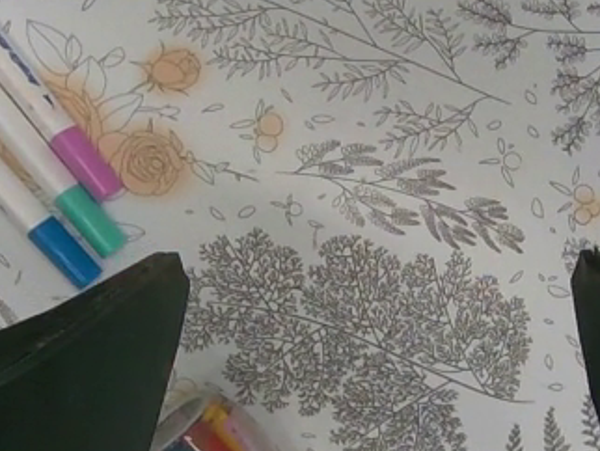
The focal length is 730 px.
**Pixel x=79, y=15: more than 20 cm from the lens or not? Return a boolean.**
true

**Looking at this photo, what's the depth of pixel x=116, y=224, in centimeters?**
30.8 cm

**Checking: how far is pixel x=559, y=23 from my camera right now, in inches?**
12.1 in

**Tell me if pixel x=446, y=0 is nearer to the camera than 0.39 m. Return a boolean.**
true

